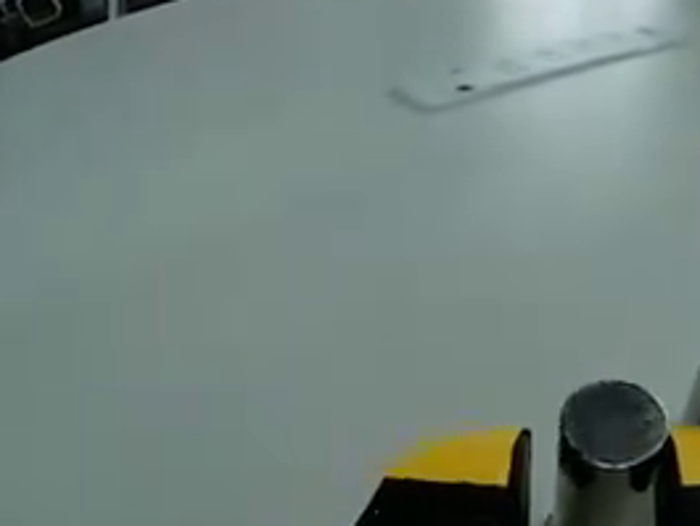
Please give distance of point 389,442 from point 151,188. In cm, please. A rough figure will do.

22 cm

Please give distance of point 571,411 from point 128,27. In cm, please. A rough figure will do.

75 cm

Please give distance of the half-hidden metal pin near 606,477 from point 458,352. In cm, please. A rough figure will do.

11 cm

Please give distance of point 223,395 from point 474,379. In cm, please. A rough figure will do.

9 cm

